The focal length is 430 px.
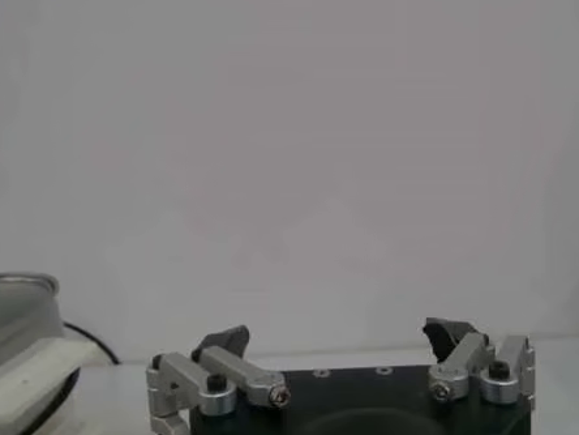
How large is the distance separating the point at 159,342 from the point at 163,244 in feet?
0.51

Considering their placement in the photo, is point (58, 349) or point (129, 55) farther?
point (129, 55)

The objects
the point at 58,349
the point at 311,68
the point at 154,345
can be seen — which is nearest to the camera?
the point at 58,349

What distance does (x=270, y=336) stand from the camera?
63.5 cm

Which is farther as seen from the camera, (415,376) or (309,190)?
(309,190)

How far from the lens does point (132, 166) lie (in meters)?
0.60

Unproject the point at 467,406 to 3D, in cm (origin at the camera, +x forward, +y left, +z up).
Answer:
(13.9, -5.9, -6.3)

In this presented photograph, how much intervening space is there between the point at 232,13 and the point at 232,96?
9.6 cm

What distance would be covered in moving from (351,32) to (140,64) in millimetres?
270

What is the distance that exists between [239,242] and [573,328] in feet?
1.59

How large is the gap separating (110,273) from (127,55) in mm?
302

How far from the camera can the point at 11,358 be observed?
0.948ft

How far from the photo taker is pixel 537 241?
1.826ft

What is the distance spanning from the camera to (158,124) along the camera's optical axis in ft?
1.91

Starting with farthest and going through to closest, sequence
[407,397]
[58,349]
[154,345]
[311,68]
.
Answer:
[154,345] → [311,68] → [58,349] → [407,397]

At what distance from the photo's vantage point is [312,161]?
0.57 meters

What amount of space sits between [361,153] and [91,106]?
0.36m

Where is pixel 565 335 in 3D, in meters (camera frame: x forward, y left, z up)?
(0.581, -0.390, -0.166)

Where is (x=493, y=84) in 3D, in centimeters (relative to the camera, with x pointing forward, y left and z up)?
(51.9, -25.1, 16.3)

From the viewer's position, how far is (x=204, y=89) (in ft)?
1.85

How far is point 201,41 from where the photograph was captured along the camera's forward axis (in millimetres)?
549

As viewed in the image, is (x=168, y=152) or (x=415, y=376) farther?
(x=168, y=152)

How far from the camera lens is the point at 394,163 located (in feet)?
1.82
